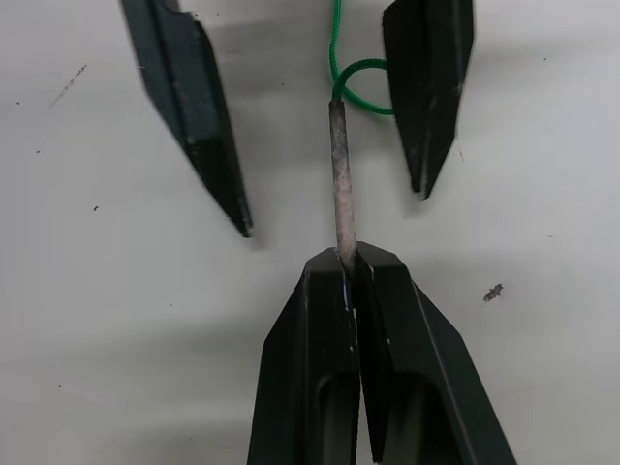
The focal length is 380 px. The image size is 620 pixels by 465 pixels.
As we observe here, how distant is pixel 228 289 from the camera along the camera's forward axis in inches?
4.44

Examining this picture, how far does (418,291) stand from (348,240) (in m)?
0.03

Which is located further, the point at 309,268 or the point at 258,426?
the point at 309,268

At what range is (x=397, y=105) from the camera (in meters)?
0.10

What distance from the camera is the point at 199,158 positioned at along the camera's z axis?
0.09 m

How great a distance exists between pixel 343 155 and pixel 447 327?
0.182 ft

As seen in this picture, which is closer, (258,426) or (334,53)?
(258,426)

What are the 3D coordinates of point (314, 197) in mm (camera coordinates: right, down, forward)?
(1, -10, 119)

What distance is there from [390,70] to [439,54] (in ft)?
0.07

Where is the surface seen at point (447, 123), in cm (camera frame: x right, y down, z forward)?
(3.5, -2.7, 9.6)

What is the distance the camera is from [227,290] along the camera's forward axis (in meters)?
0.11

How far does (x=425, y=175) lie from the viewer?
0.10 meters

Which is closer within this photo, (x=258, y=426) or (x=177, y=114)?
(x=258, y=426)

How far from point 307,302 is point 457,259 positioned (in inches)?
2.68

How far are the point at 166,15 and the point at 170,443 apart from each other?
0.354 feet

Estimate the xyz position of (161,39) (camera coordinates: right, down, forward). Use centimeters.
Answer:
(-3.3, -4.3, 8.4)

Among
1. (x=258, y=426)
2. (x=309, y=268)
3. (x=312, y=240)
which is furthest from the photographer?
(x=312, y=240)

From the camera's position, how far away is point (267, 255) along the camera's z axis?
0.378 feet

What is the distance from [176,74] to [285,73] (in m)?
0.06

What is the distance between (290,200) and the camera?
11.9 cm

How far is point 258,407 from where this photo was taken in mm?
61

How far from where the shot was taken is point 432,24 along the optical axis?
0.09 metres

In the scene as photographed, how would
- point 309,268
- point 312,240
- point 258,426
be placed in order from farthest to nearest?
point 312,240, point 309,268, point 258,426
